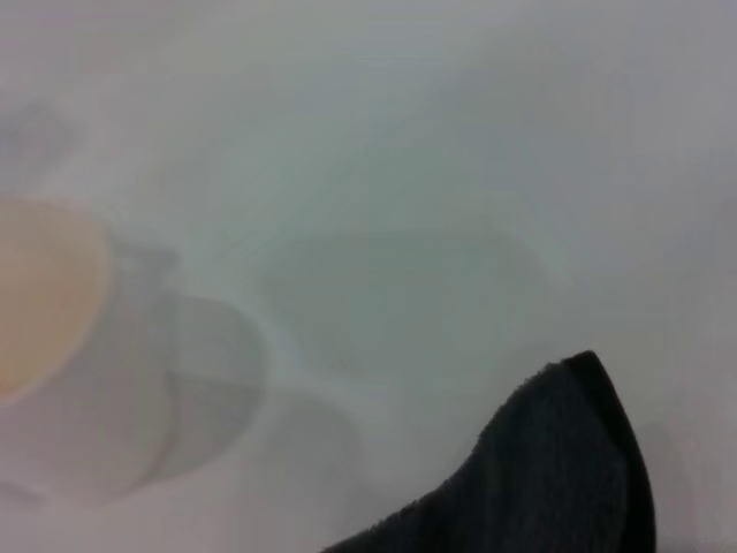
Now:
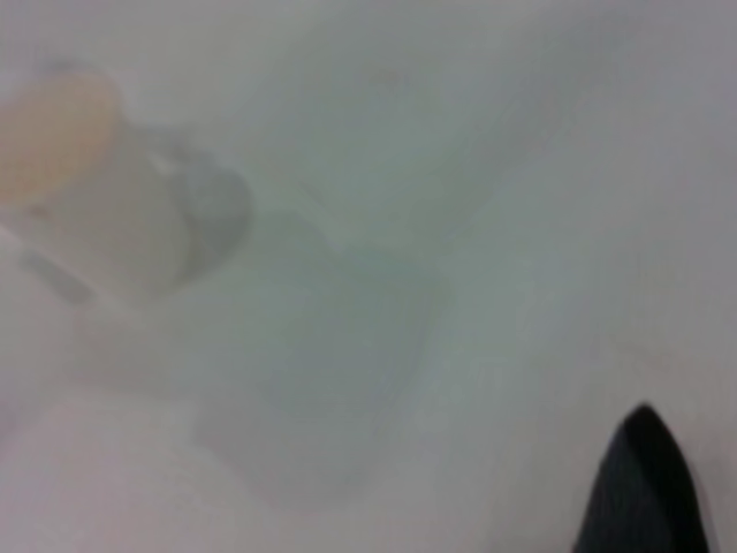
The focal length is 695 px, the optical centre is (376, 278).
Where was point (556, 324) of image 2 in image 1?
out of view
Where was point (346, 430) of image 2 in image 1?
out of view
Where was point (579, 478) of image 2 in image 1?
out of view
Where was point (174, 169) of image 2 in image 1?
[161, 290]
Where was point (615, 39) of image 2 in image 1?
out of view
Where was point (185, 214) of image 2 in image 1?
[171, 364]
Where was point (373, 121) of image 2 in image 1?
[438, 269]
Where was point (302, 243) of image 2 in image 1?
[334, 443]
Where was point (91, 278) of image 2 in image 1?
[29, 478]
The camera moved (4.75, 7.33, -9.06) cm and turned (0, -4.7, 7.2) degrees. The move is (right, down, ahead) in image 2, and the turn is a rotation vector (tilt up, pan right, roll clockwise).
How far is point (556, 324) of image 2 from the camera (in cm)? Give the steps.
In image 1: out of view, so can't triangulate
Estimated depth: about 27.3 cm
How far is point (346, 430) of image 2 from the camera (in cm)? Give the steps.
In image 1: out of view, so can't triangulate
Estimated depth: about 27.3 cm
